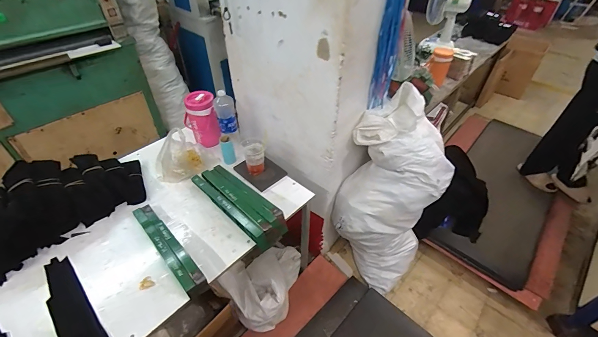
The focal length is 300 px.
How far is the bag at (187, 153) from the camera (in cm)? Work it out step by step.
Opposite edges: (169, 131), (216, 165)
Actual span ≈ 25.9 cm
Span in the image = sqrt((216 - 169)^2 + (165 - 131)^2) = 58 px
Depth = focal length * actual span / span in the image = 300 * 25.9 / 58 = 134.0 cm
